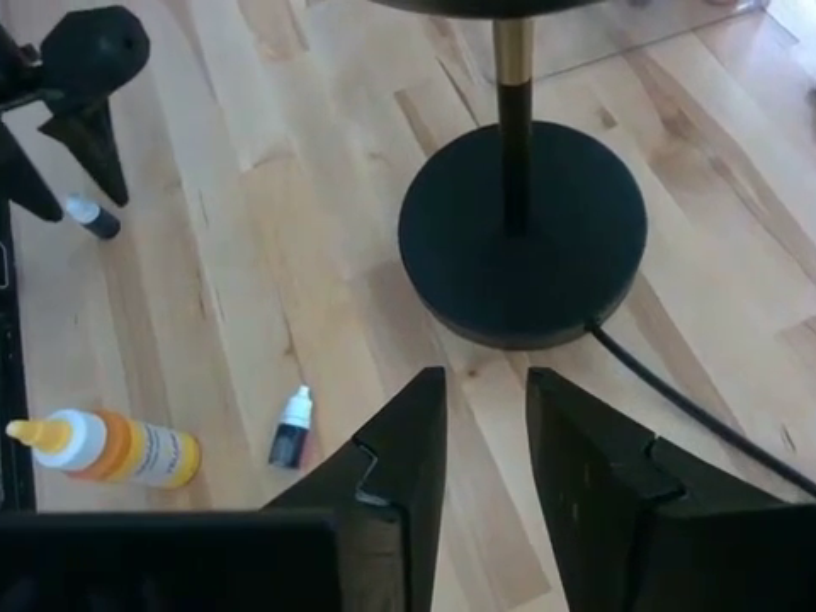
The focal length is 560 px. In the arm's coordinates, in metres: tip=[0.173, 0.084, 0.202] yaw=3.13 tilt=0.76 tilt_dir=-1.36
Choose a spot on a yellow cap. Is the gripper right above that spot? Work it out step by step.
Yellow cap: pixel (45, 434)
Going straight down, the gripper lands at: (546, 475)
Offset right in the picture ~ -0.215 m
Offset up in the picture ~ 0.013 m
Picture right, in the arm's axes = (cos(yaw), sin(yaw)) = (cos(3.13), sin(3.13)) = (-1.000, 0.012)
Picture up, in the arm's axes = (-sin(yaw), cos(yaw)) = (-0.012, -1.000)
Move = offset right * picture right + offset up * picture up = -0.215 * (-1.000, 0.012) + 0.013 * (-0.012, -1.000) = (0.215, -0.016) m
New position = tip + move = (0.173, 0.084) + (0.215, -0.016) = (0.388, 0.068) m
Length of the move = sqrt(0.215**2 + (-0.016)**2) = 0.216 m
Lined up (within 0.02 m)? 0.216 >= 0.02, so no
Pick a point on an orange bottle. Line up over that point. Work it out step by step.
Orange bottle: pixel (97, 444)
Going straight down, the gripper lands at: (546, 475)
Offset right in the picture ~ -0.206 m
Offset up in the picture ~ 0.011 m
Picture right, in the arm's axes = (cos(yaw), sin(yaw)) = (cos(3.13), sin(3.13)) = (-1.000, 0.012)
Picture up, in the arm's axes = (-sin(yaw), cos(yaw)) = (-0.012, -1.000)
Move = offset right * picture right + offset up * picture up = -0.206 * (-1.000, 0.012) + 0.011 * (-0.012, -1.000) = (0.206, -0.013) m
New position = tip + move = (0.173, 0.084) + (0.206, -0.013) = (0.379, 0.071) m
Length of the move = sqrt(0.206**2 + (-0.013)**2) = 0.206 m
Lined up before the move (within 0.02 m)? 0.206 >= 0.02, so no
